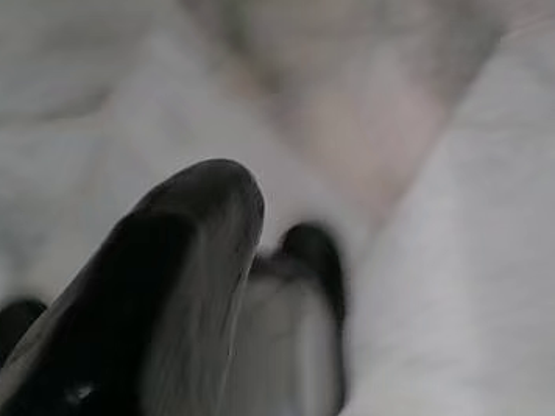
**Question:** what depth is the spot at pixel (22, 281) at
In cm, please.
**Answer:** The depth is 69.1 cm.

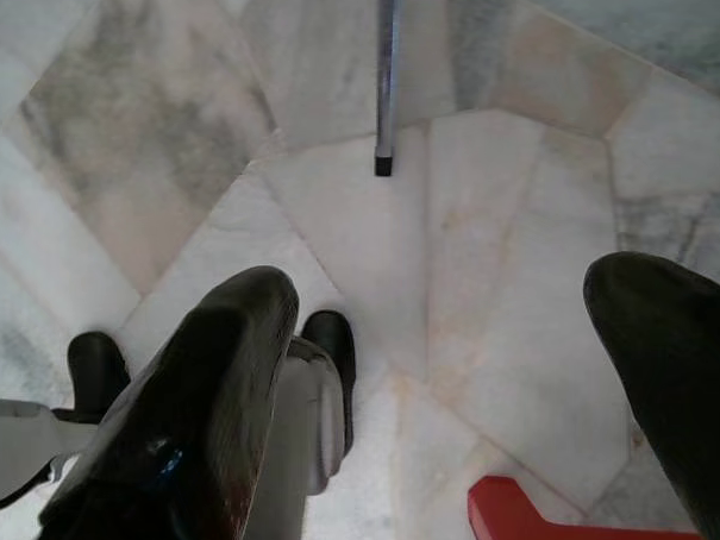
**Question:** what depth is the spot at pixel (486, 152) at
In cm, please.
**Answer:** The depth is 62.9 cm.

